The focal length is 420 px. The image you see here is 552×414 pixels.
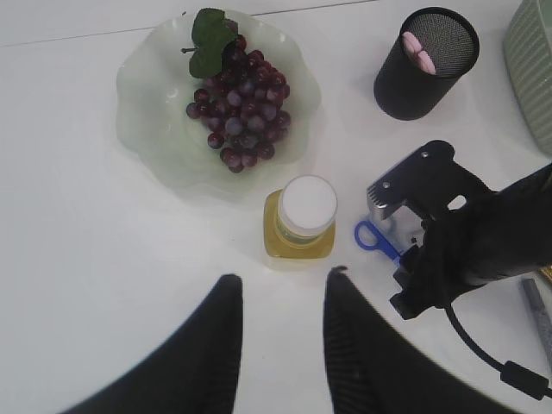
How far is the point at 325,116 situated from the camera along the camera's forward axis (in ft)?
1.711

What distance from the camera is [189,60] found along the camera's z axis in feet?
1.593

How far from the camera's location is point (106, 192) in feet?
1.613

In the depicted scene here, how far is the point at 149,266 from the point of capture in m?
0.472

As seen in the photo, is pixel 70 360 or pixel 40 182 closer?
pixel 70 360

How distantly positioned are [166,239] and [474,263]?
318 millimetres

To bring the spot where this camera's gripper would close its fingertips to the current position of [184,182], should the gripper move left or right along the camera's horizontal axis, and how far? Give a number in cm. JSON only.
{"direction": "left", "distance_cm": 9.9}

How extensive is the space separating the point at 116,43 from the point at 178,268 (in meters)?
0.295

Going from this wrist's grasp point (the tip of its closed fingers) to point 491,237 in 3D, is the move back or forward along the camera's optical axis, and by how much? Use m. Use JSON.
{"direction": "forward", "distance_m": 0.160}

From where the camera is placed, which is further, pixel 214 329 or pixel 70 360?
pixel 70 360

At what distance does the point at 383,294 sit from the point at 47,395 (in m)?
0.366

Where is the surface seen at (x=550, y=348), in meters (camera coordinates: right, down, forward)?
(0.292, 0.165, 0.454)

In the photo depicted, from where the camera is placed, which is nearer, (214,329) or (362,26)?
(214,329)

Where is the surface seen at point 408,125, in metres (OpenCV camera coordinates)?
(0.162, -0.083, 0.522)

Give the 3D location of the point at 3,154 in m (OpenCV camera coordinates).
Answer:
(-0.319, -0.044, 0.499)

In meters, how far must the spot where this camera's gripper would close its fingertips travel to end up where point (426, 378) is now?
0.055

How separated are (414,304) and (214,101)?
0.966 feet

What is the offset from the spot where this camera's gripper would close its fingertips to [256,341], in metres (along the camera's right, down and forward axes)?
(-0.023, 0.127, 0.334)

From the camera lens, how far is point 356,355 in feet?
0.265

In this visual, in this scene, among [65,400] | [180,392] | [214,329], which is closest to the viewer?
[180,392]

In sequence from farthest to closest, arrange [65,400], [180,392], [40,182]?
1. [40,182]
2. [65,400]
3. [180,392]

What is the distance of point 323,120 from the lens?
520 millimetres

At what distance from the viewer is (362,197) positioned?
0.497m

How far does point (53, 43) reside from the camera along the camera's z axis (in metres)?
0.536

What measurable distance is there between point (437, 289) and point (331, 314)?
0.265 meters

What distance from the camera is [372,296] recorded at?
0.469m

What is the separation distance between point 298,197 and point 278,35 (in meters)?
0.275
